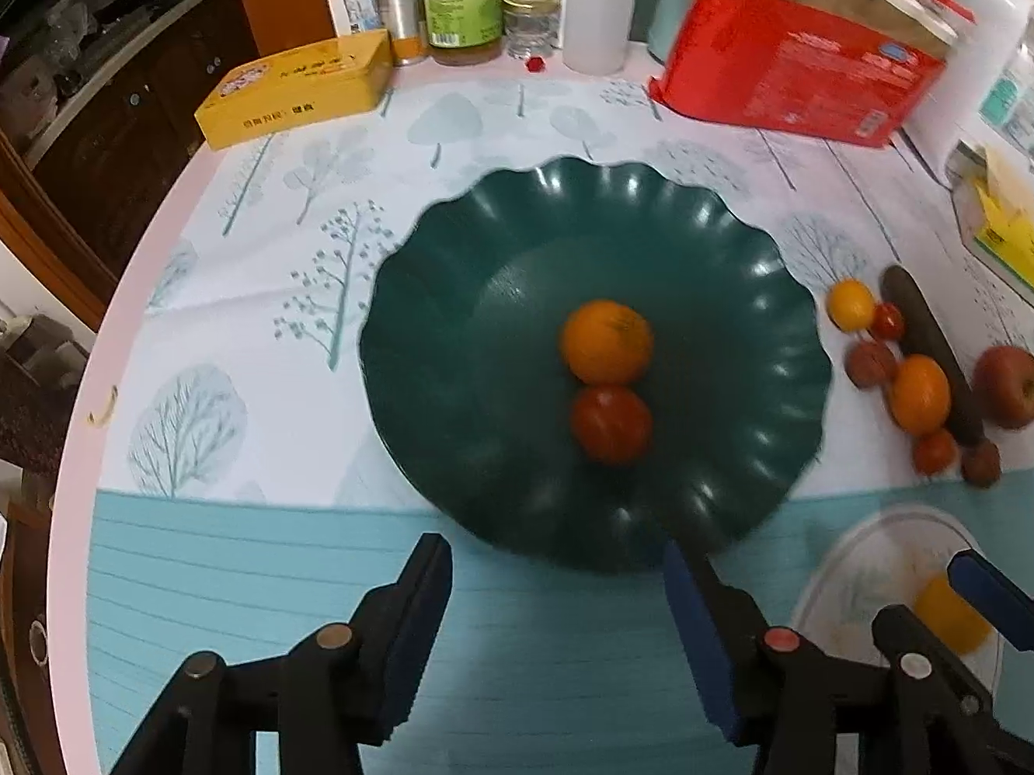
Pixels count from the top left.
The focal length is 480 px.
left or right: which way does the red tomato @ (x=611, y=422) go to reach the yellow tin @ (x=298, y=89)?
=> left
To put the dark green scalloped plate @ (x=477, y=380) where the yellow tin @ (x=298, y=89) is, should it go right or left in the photo?
=> left
The yellow tin @ (x=298, y=89) is the goal; which way does the red tomato @ (x=611, y=422) move relative to the camera: farther or closer?
=> farther
hey, in this photo is the red tomato @ (x=611, y=422) on the left or right side of the red package?
=> left
Using the red package as the origin, is the dark green scalloped plate @ (x=477, y=380) up or down along the image's vertical axis?
=> down
Is the red tomato @ (x=611, y=422) narrower than a width of 0.019 m?
=> nope
